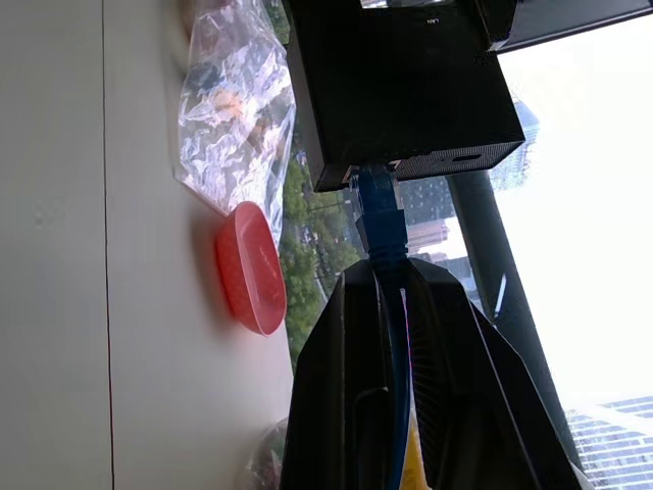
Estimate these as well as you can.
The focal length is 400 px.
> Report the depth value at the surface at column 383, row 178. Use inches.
around 3.8 inches
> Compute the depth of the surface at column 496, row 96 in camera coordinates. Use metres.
around 0.105 metres
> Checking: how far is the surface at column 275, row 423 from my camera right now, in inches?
around 19.7 inches
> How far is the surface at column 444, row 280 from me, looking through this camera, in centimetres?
around 7.9 centimetres
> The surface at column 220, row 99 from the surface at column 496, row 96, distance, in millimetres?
around 409 millimetres
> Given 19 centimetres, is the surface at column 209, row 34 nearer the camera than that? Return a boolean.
false
